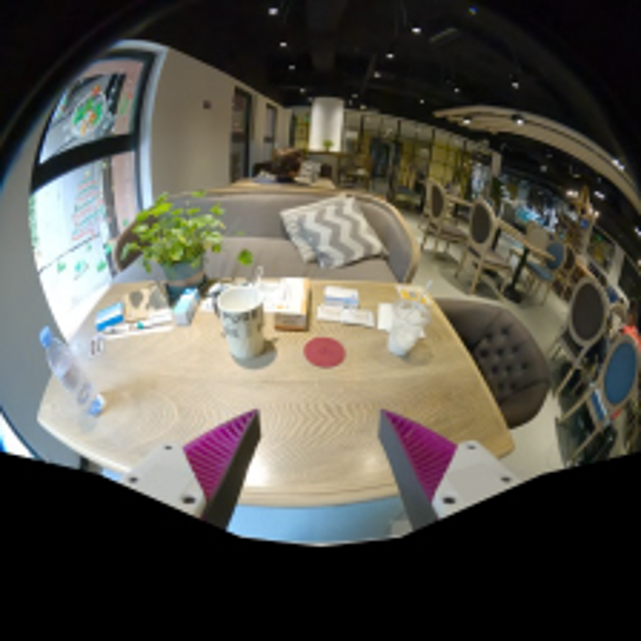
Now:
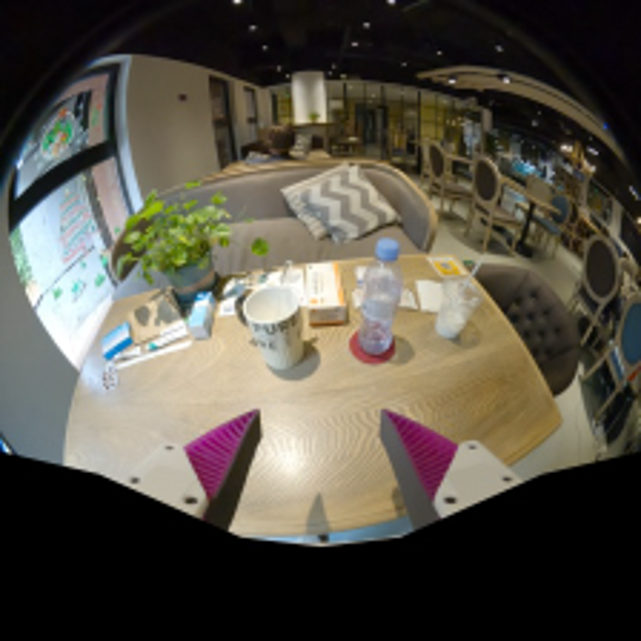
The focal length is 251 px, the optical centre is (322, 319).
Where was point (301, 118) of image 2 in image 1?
[316, 144]
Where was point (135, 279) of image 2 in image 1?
[136, 267]
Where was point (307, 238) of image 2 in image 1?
[296, 260]
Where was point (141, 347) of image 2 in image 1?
[130, 325]
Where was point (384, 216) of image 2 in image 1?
[371, 247]
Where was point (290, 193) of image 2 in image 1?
[288, 216]
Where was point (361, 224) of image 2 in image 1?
[348, 253]
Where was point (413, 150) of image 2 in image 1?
[420, 190]
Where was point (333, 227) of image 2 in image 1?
[321, 253]
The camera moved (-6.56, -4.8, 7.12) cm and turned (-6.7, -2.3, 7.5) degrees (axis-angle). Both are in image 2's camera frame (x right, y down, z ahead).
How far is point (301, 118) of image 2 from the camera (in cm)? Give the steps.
Same point in image 1: (316, 144)
Lens distortion: too large to triangulate
Depth by eye: about 367.6 cm
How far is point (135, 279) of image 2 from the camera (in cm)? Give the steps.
Same point in image 1: (136, 267)
Lens distortion: too large to triangulate
Depth by eye: about 105.1 cm
